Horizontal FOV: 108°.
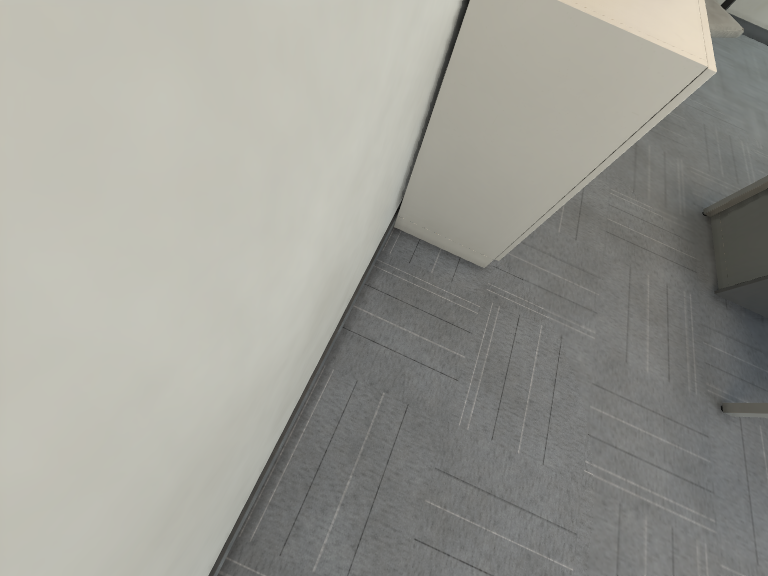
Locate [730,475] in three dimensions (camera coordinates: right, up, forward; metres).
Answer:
(1.287, -0.696, 1.051)

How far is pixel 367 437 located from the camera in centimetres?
90.6

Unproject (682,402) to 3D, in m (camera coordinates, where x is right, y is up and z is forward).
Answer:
(1.194, -0.458, 1.132)

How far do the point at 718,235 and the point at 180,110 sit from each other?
2338mm

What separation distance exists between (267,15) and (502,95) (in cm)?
68.9

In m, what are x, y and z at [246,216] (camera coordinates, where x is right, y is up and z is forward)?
(-0.088, 0.046, 0.181)

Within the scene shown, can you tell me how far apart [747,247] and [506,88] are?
1.655 meters

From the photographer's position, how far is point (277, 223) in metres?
0.225

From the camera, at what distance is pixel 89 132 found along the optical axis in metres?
0.085

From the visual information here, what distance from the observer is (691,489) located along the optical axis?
39.73 inches

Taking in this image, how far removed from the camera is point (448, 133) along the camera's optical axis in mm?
774

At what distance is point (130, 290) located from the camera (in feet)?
0.404

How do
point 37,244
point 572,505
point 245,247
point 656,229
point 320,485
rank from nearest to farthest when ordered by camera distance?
point 37,244, point 245,247, point 320,485, point 572,505, point 656,229

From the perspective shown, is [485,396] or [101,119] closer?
[101,119]

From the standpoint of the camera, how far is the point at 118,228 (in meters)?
0.106

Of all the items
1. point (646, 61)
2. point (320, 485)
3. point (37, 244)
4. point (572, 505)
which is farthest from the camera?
point (572, 505)

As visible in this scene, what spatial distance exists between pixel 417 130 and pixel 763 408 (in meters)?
1.579

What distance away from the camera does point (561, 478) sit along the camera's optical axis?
95.3cm

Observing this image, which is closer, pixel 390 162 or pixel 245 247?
pixel 245 247

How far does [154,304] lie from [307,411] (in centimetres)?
86.9

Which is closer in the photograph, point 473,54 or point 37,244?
point 37,244

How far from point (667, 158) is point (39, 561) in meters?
2.662

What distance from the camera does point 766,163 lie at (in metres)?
1.899
